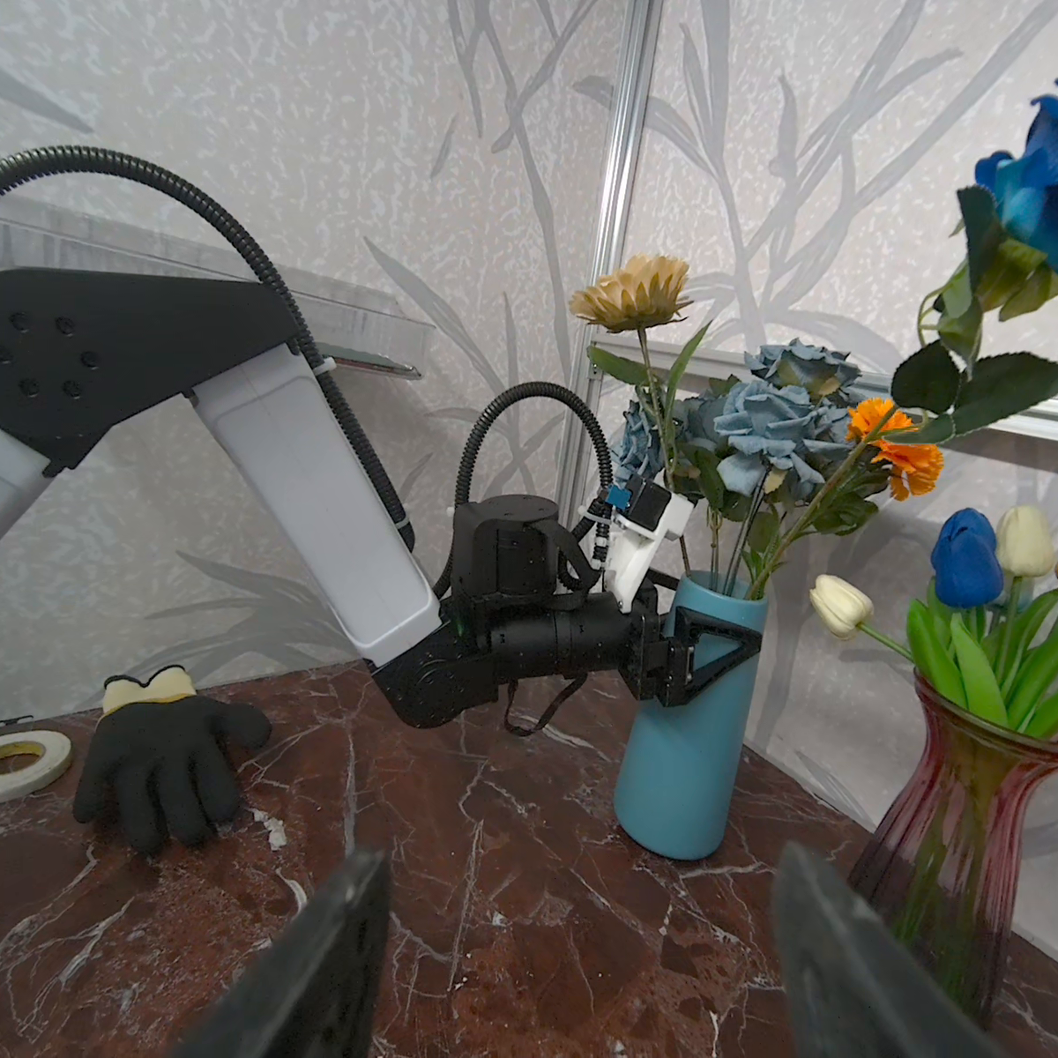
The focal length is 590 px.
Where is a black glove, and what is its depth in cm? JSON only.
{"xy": [167, 770], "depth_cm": 46.5}
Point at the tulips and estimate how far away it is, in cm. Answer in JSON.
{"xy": [1026, 540], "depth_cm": 37.7}
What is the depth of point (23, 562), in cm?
56.1
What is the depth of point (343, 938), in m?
0.08
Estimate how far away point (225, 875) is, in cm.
41.8
